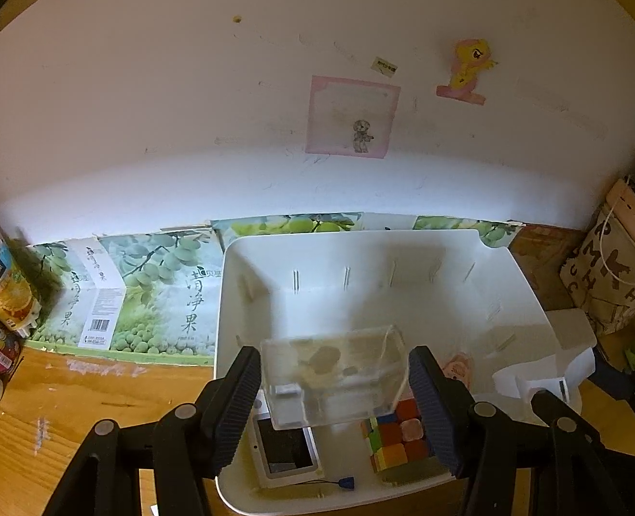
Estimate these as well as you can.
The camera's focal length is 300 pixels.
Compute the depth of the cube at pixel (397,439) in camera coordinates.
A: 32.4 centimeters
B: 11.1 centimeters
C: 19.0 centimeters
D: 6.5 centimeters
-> C
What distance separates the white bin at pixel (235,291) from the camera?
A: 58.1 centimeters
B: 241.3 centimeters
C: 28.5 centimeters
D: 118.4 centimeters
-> C
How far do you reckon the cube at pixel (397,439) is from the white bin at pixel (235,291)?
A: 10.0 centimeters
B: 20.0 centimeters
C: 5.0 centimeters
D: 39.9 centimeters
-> B
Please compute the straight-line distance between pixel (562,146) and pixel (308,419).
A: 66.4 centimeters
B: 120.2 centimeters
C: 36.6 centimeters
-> C
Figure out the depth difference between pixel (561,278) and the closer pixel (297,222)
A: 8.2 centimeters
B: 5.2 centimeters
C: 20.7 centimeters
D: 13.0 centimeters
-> A
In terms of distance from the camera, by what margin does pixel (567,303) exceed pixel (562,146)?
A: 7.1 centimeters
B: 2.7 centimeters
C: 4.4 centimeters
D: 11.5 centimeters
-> D
